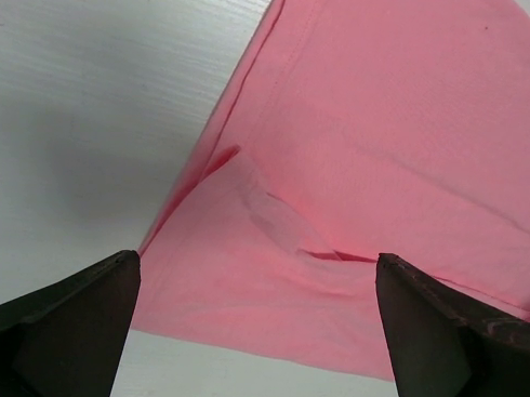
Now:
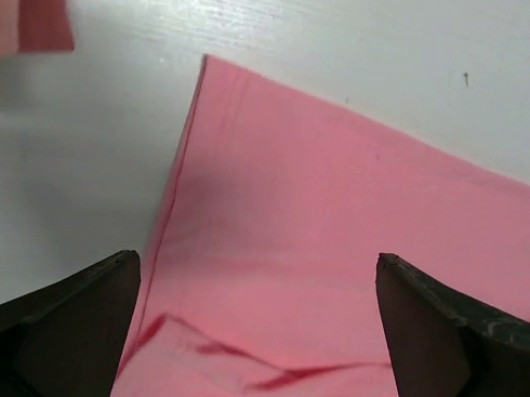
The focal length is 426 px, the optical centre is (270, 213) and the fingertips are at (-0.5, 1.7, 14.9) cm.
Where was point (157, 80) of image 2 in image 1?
out of view
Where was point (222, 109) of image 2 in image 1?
out of view
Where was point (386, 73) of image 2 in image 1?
out of view
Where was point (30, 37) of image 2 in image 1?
out of view
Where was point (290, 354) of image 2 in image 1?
[345, 233]
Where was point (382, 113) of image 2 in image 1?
out of view
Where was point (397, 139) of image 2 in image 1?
[510, 12]
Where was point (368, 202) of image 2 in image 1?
[462, 80]
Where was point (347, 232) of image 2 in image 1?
[434, 108]
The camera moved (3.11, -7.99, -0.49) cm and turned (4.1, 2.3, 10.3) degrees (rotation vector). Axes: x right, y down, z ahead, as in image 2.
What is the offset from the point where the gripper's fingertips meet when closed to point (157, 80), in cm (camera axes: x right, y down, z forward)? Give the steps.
In image 1: out of view, so can't triangulate
Depth ~ 21.1 cm
Right of the camera = (x - centre x) * depth / focal length = (157 - 270) * 21.1 / 426 = -5.6 cm
Down from the camera = (y - centre y) * depth / focal length = (80 - 213) * 21.1 / 426 = -6.6 cm
Offset = (right, down, depth) - fingertips = (-5.6, -6.6, 21.1) - (-0.5, 1.7, 14.9) = (-5.1, -8.3, 6.2) cm
Between the fingers? no
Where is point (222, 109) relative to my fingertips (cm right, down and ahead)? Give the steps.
In image 1: out of view, so can't triangulate
Depth ~ 22.9 cm
Right of the camera = (x - centre x) * depth / focal length = (222 - 270) * 22.9 / 426 = -2.6 cm
Down from the camera = (y - centre y) * depth / focal length = (109 - 213) * 22.9 / 426 = -5.6 cm
Offset = (right, down, depth) - fingertips = (-2.6, -5.6, 22.9) - (-0.5, 1.7, 14.9) = (-2.1, -7.3, 8.0) cm
Between the fingers? no
